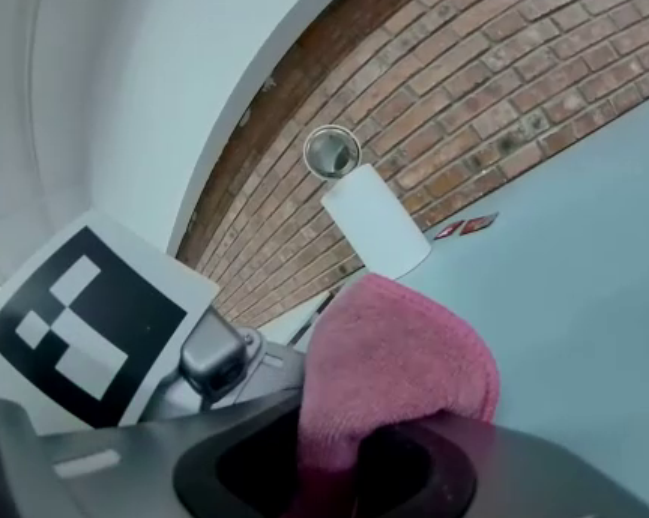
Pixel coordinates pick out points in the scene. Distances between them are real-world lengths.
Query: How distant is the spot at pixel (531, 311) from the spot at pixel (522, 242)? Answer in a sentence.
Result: The spot at pixel (522, 242) and the spot at pixel (531, 311) sit about 13.4 cm from each other.
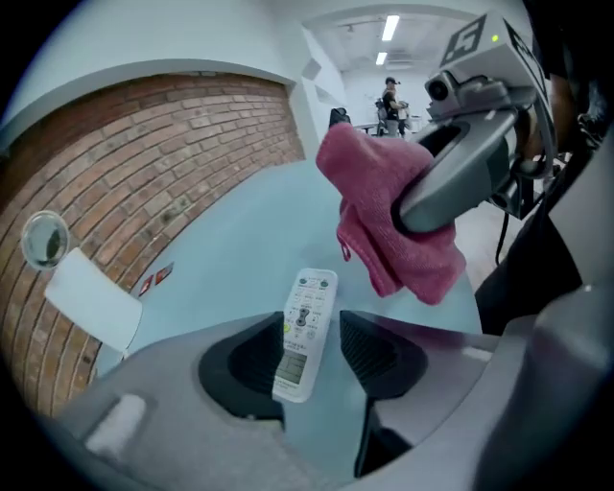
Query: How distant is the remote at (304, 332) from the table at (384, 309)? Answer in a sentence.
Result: The table at (384, 309) and the remote at (304, 332) sit about 8.3 cm from each other.
